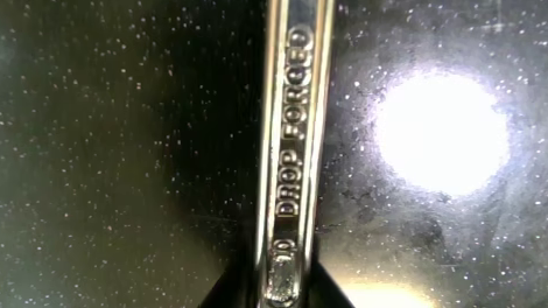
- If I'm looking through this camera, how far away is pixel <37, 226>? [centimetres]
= 9.4
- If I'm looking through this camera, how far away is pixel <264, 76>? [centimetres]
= 7.1
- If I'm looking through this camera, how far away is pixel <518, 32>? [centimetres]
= 7.8
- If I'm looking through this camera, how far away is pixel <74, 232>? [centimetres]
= 9.5
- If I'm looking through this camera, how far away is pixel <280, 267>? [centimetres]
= 8.2
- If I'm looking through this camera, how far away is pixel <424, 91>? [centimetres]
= 8.2
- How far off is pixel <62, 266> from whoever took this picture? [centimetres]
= 9.9
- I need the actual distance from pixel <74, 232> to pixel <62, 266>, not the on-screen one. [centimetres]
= 1.2
